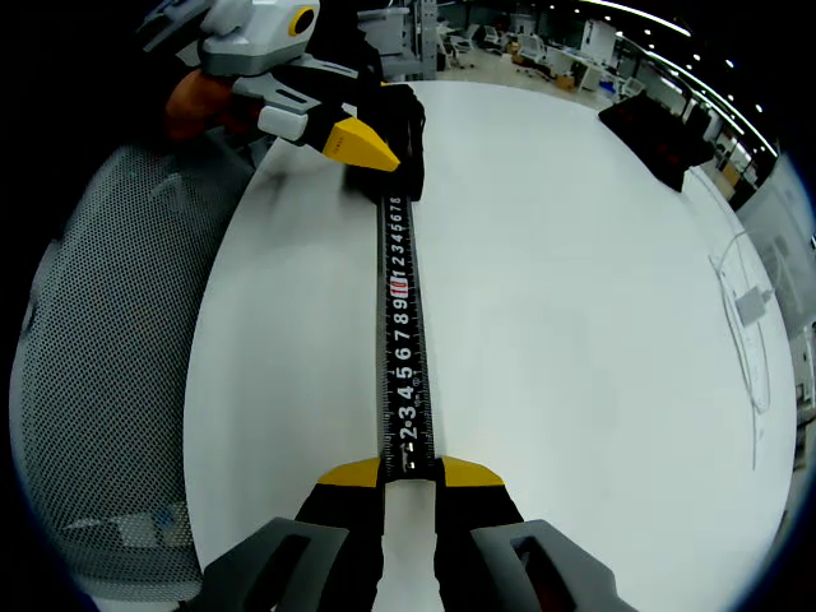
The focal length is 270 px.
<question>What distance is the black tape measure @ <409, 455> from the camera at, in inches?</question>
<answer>Close to 4.2 in.</answer>
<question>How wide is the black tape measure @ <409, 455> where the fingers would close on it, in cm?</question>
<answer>2.1 cm</answer>
